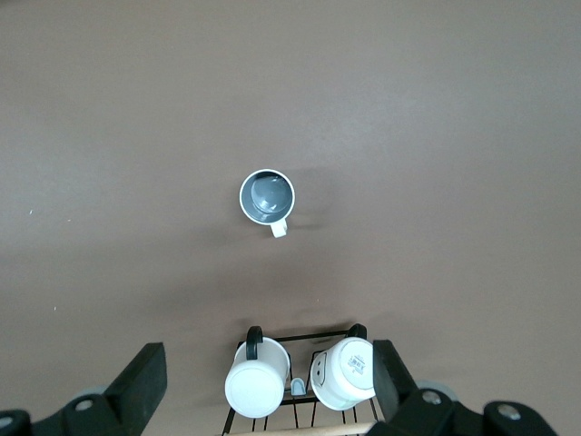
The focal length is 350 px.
Q1. what is distance of point (261, 235) to the camera
Report lengths in mm. No need to be exact. Spell it out.
A1. Six hundred twenty-four millimetres.

Q2. what is distance of point (502, 41) to the camera
Report lengths in mm. No need to be exact. Spell it out.
A2. Five hundred sixty-two millimetres.

Q3. what is distance of point (560, 36) to the camera
Report lengths in mm. No need to be exact. Spell it out.
A3. Five hundred fifty-eight millimetres.

Q4. what is distance of point (142, 195) to the camera
Report lengths in mm. No need to be exact. Spell it out.
A4. Six hundred eighteen millimetres.

Q5. what is distance of point (544, 142) to the camera
Report lengths in mm. No need to be exact. Spell it out.
A5. Five hundred eighty-three millimetres.

Q6. what is distance of point (480, 78) to the camera
Report lengths in mm. No need to be exact. Spell it out.
A6. Five hundred seventy-one millimetres.

Q7. Report the depth value at point (237, 139). Report lengths in mm. No need to be exact. Spell it out.
A7. Five hundred ninety-nine millimetres.

